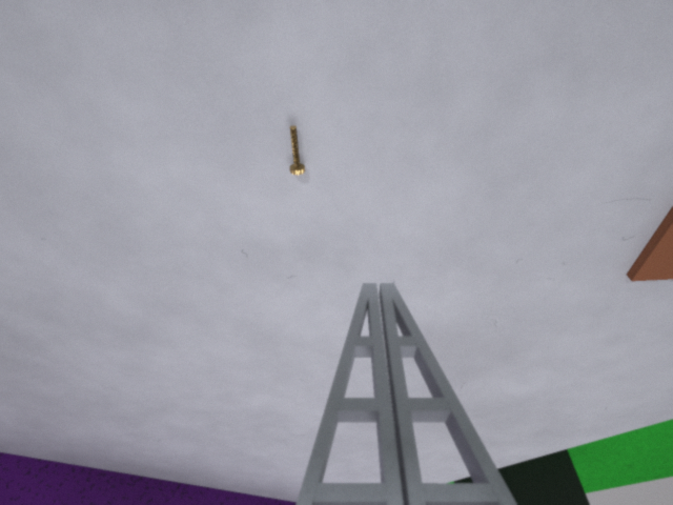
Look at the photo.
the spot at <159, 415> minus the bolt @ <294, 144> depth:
23.1 centimetres
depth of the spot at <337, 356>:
28.4 centimetres
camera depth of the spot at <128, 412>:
38.1 centimetres
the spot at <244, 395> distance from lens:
34.1 centimetres
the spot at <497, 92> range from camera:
13.9 centimetres
